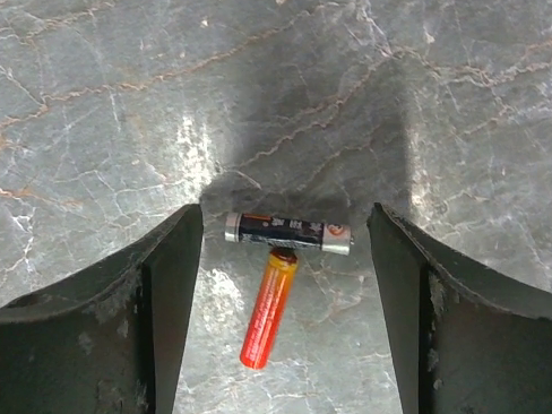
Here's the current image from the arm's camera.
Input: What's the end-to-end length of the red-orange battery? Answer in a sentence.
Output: End to end, the red-orange battery spans about 4 cm.
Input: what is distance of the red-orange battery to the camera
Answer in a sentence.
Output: The camera's distance to the red-orange battery comes out to 15 cm.
